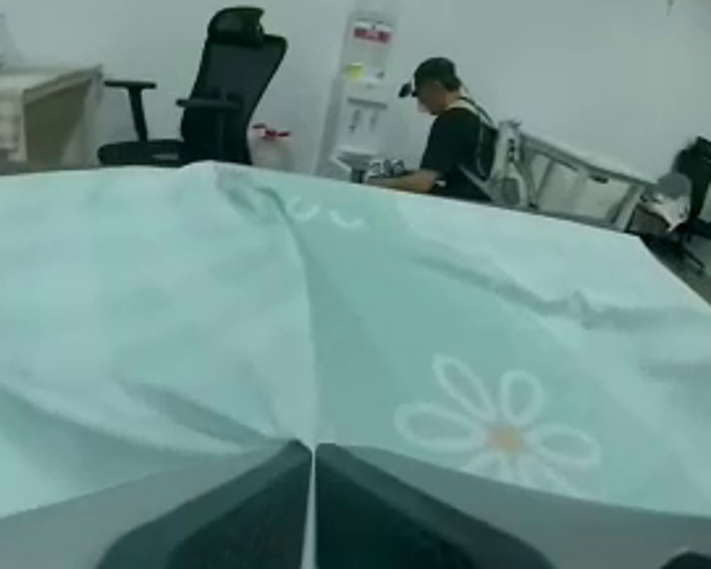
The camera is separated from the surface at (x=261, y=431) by 0.2 m.
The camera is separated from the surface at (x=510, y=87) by 2.4 m.
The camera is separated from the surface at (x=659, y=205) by 3.1 m.
